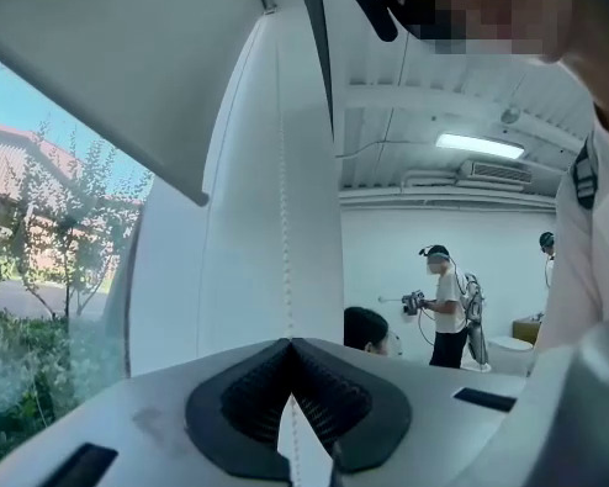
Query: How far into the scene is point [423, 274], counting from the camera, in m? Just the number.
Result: 2.387
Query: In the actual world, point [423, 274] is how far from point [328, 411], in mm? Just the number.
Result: 2867
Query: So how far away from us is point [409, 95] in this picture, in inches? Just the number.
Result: 49.0
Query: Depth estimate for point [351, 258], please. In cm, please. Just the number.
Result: 254.9
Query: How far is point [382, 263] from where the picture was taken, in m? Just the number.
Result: 2.494
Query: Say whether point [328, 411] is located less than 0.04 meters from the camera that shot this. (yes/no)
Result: no
